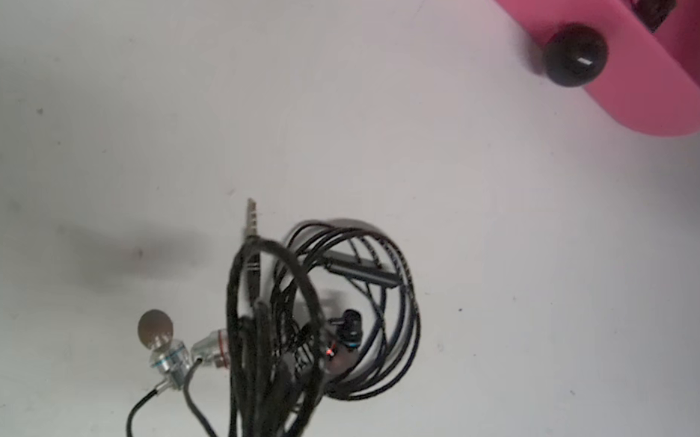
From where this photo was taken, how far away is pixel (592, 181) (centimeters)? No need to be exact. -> 34cm from the camera.
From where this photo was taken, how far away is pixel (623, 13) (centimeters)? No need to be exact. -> 28cm from the camera.
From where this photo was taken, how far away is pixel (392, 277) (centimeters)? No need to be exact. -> 24cm from the camera.
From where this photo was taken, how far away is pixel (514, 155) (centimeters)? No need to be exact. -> 30cm from the camera.
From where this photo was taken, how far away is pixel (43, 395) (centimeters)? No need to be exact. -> 17cm from the camera.
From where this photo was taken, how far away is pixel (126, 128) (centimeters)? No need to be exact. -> 19cm from the camera.
